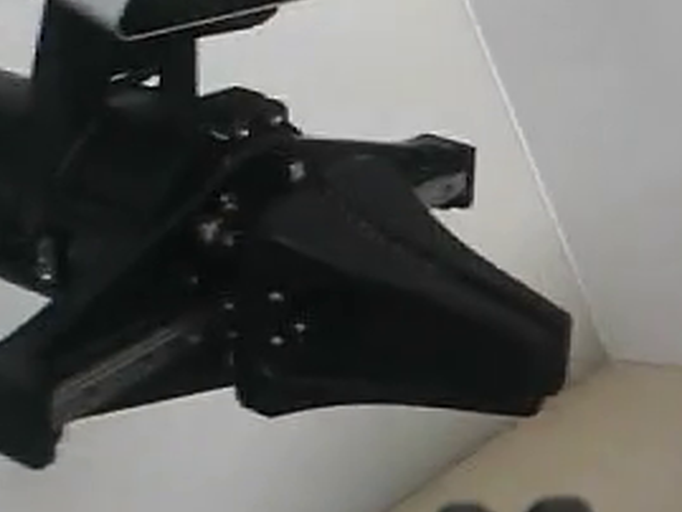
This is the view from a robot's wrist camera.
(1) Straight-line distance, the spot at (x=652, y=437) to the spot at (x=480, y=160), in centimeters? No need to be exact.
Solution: Close to 31 centimeters.
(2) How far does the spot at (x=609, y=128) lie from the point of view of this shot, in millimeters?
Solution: Somewhere near 1040 millimeters.
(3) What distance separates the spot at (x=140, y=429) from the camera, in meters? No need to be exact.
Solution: That's 1.02 meters.
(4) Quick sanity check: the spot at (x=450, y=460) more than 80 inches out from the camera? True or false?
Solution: False.
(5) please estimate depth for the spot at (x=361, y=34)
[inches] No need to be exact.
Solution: I'd say 43 inches.
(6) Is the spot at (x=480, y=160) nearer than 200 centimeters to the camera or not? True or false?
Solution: True.
